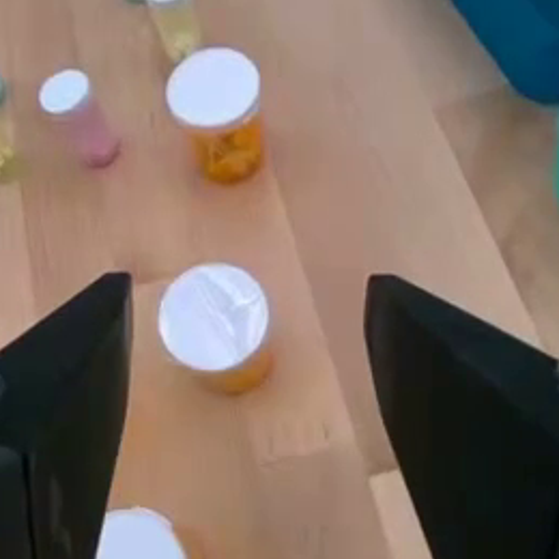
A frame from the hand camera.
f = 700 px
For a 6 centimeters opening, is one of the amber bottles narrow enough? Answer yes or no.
Yes
